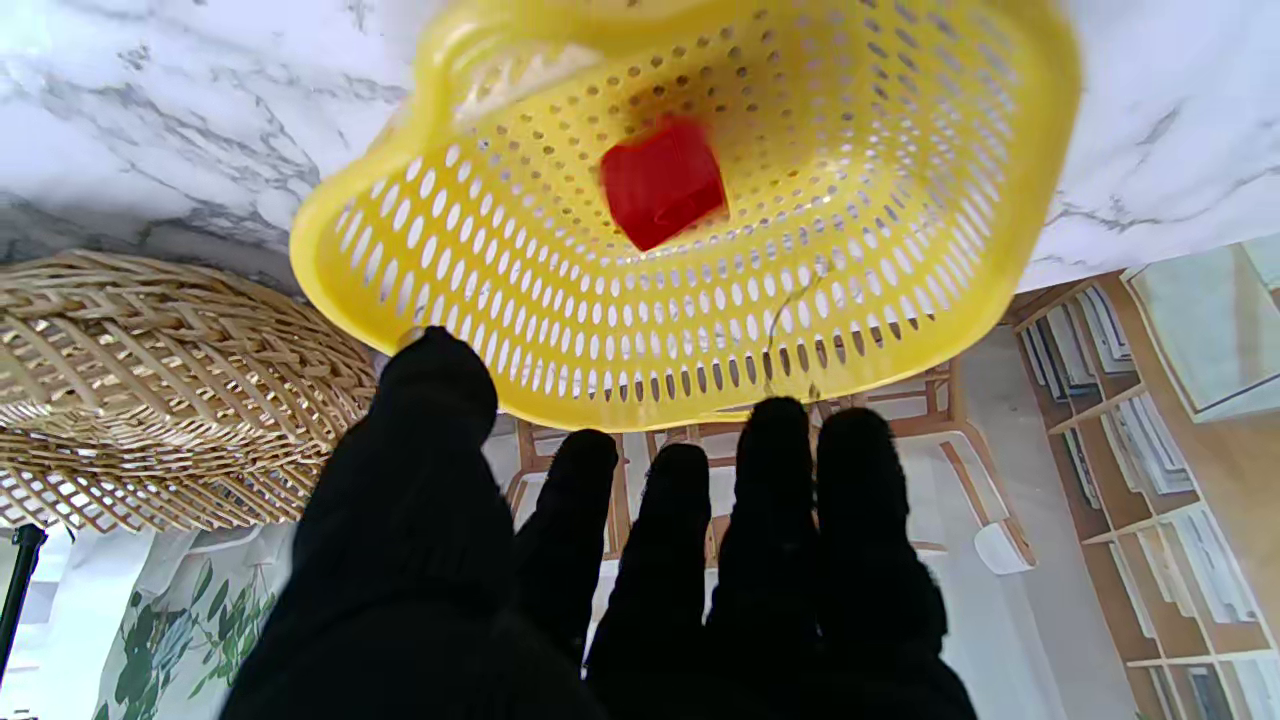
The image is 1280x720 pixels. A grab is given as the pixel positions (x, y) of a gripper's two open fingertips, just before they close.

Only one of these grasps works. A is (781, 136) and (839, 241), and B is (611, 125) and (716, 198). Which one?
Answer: B

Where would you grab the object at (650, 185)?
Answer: [[563, 110], [742, 214]]

